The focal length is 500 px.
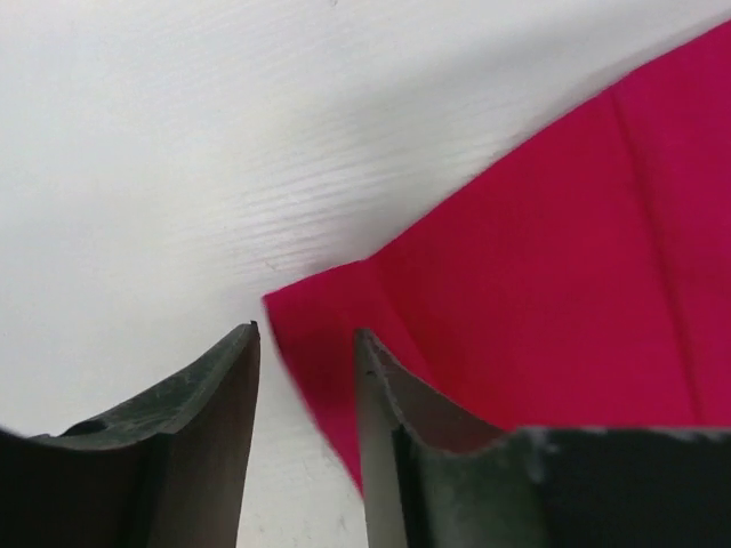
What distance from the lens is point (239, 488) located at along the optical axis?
0.118 m

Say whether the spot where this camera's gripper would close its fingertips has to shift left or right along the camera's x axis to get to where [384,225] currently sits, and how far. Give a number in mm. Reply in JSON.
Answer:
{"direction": "right", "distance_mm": 25}

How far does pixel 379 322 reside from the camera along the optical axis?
0.176 m

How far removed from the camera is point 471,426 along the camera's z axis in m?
0.077

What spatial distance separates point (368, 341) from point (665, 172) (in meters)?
0.114

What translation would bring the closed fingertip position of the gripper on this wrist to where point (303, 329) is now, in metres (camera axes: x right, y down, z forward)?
(-0.004, 0.001, 0.027)

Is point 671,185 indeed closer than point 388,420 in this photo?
No

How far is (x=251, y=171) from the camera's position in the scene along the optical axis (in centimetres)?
17.7

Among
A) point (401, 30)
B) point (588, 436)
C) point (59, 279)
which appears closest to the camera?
point (588, 436)

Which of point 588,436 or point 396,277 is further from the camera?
point 396,277

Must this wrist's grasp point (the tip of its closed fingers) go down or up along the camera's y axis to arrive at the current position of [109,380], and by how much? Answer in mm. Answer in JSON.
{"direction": "down", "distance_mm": 26}

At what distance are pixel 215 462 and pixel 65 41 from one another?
17.1 cm

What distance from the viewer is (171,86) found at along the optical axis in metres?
0.174

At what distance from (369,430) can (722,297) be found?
0.137 meters

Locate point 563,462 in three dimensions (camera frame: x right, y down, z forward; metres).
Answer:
(0.013, 0.012, 0.033)

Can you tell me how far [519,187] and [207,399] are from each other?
12.6cm

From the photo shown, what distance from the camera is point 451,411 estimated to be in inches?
3.35

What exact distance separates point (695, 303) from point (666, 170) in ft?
0.147

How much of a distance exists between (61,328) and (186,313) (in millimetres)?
58

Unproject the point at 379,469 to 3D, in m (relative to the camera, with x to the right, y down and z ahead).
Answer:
(0.002, 0.032, 0.081)

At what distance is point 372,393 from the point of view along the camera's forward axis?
96mm

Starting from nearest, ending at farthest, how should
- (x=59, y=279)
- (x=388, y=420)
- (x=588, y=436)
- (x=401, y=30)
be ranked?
(x=588, y=436), (x=388, y=420), (x=401, y=30), (x=59, y=279)

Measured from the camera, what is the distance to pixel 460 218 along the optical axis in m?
0.173

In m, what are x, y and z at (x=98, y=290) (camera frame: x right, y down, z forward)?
(-0.108, 0.007, 0.191)

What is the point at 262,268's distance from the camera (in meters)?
0.183

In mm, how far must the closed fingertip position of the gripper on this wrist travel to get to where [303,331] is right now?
27

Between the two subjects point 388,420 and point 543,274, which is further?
point 543,274
